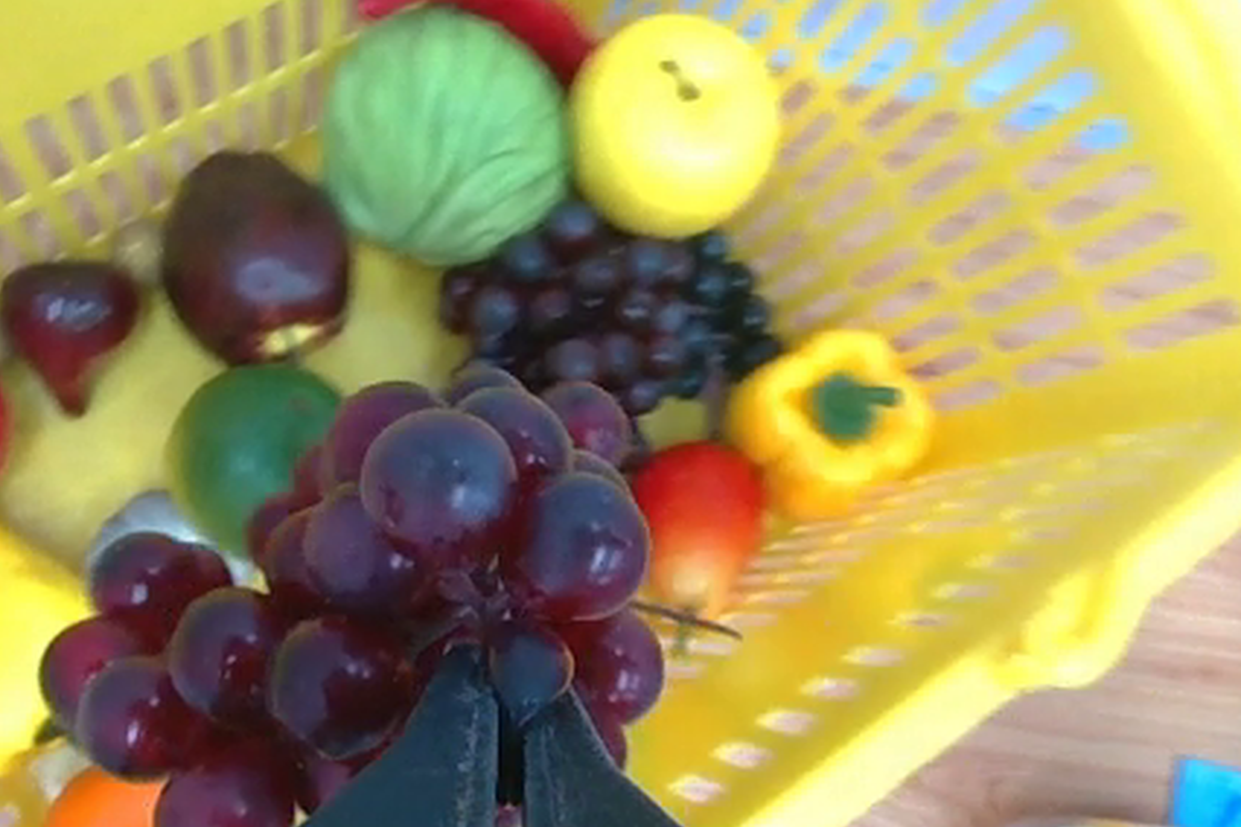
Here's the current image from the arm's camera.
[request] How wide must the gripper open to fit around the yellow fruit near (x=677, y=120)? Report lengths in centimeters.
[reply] 7.7 cm
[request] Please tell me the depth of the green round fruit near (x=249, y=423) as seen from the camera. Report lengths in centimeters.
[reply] 40.9 cm
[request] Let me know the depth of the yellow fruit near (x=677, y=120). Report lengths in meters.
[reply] 0.414 m
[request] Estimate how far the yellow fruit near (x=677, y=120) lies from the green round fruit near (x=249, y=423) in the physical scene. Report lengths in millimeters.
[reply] 190 mm
